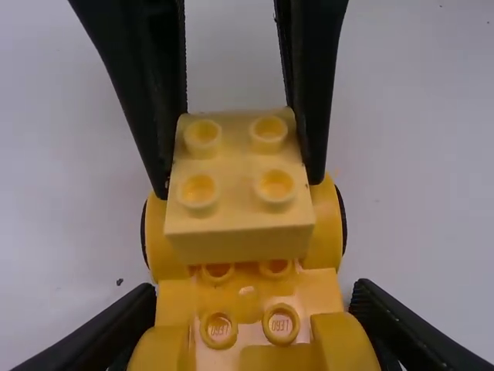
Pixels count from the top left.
sideways move needed to align with the pale yellow two-by-two brick?
0.004 meters to the left
quick one: wrist camera frame, up or down for the fingers to point at the pale yellow two-by-two brick
A) up
B) down
A
